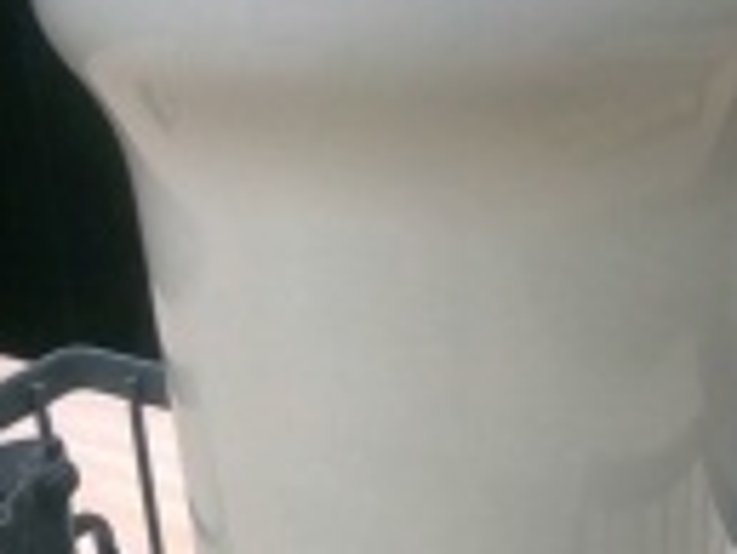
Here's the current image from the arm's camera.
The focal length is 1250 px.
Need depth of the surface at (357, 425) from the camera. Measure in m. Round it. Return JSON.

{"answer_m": 0.14}

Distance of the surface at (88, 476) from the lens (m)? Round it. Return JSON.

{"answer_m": 0.45}

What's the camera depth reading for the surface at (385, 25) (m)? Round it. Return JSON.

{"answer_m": 0.12}

